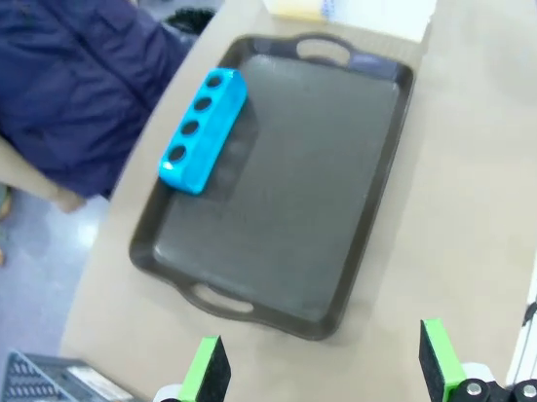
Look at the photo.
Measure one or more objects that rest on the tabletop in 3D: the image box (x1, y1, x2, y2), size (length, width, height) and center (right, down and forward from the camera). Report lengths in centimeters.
dark gray tray: [130, 35, 413, 340], [42.2, 28.2, 2.3], [1.3, -6.0, 46.2] cm

